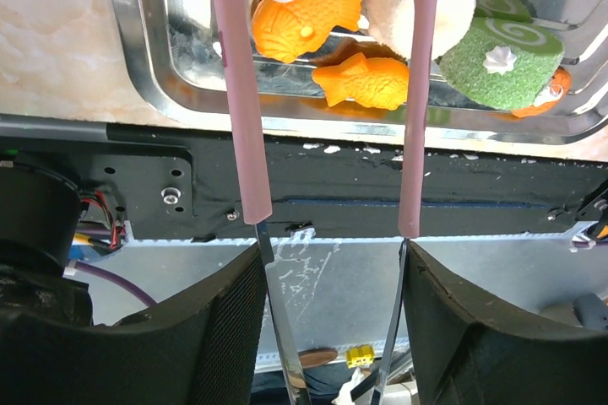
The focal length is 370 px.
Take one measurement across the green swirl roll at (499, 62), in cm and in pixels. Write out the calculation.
Physical span ≈ 5.4 cm
Edge pixels: (473, 99), (527, 25)
Span in the image = sqrt((527 - 473)^2 + (99 - 25)^2) = 92 px
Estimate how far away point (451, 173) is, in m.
0.324
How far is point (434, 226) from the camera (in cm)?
38.4
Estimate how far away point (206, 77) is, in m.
0.209
